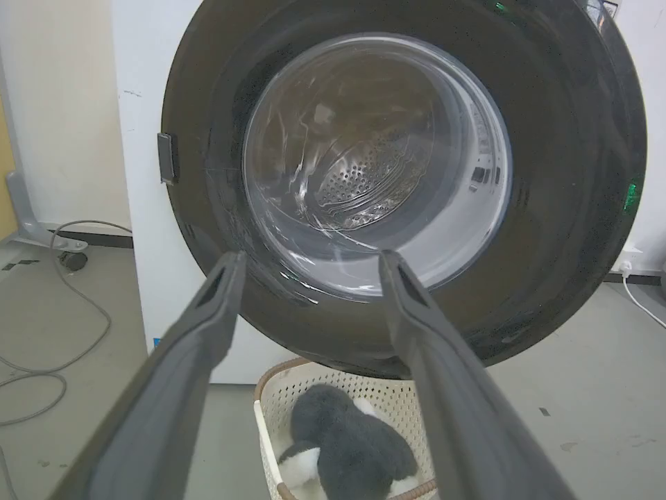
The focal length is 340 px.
far object the spot at pixel column 612, row 466 vs the spot at pixel column 77, row 278 - the spot at pixel column 77, row 278
direct distance the spot at pixel column 404, row 30–the spot at pixel column 77, row 278 - 992 mm
the spot at pixel column 569, row 287 camera depth - 352 mm
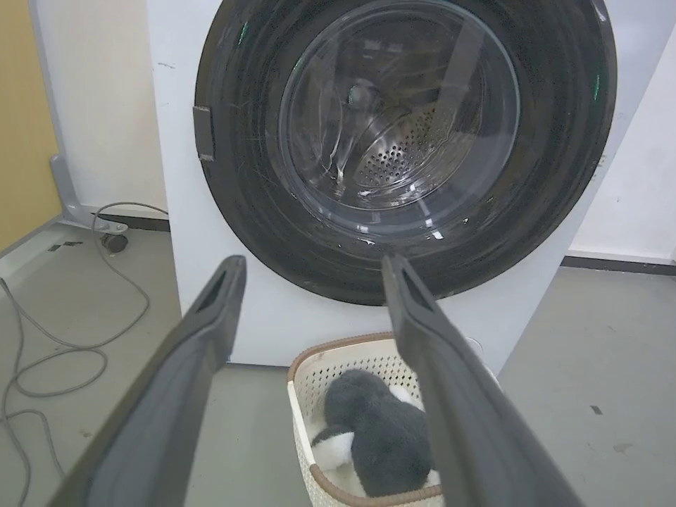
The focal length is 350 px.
direct distance the door at column 241, row 177–the spot at pixel column 337, row 477 - 451 mm
the door at column 241, row 177 camera depth - 431 mm
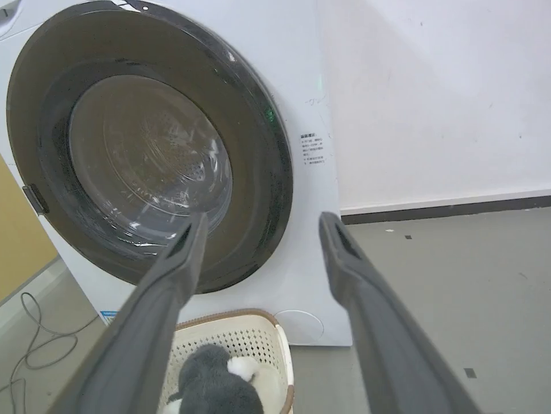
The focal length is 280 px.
direct distance the spot at pixel column 453, row 43–the spot at pixel column 85, row 98 - 881 mm
the spot at pixel column 85, row 98 camera depth - 416 mm
